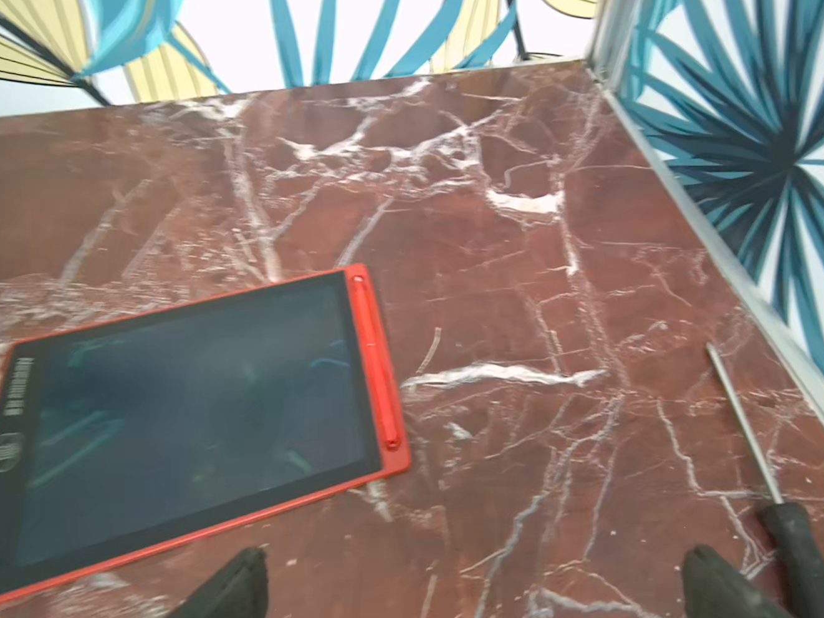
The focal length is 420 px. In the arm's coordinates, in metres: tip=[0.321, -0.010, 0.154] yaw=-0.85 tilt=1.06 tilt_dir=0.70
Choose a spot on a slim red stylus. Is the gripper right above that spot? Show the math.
Slim red stylus: pixel (375, 360)
Where the gripper would land: (465, 604)
Gap right in the picture ≈ -0.060 m
Gap up in the picture ≈ 0.122 m
Picture right, in the arm's axes = (cos(yaw), sin(yaw)) = (cos(-0.85), sin(-0.85)) = (0.660, -0.751)
Picture up, in the arm's axes = (-sin(yaw), cos(yaw)) = (0.751, 0.660)
Move = gap right × picture right + gap up × picture up = -0.060 × (0.660, -0.751) + 0.122 × (0.751, 0.660) = (0.052, 0.126) m
Goal = tip + move = (0.321, -0.010) + (0.052, 0.126) = (0.373, 0.116) m
Length of the move = √(0.052² + 0.126²) = 0.136 m
Lined up (within 0.02 m)? 0.136 ≥ 0.02, so no
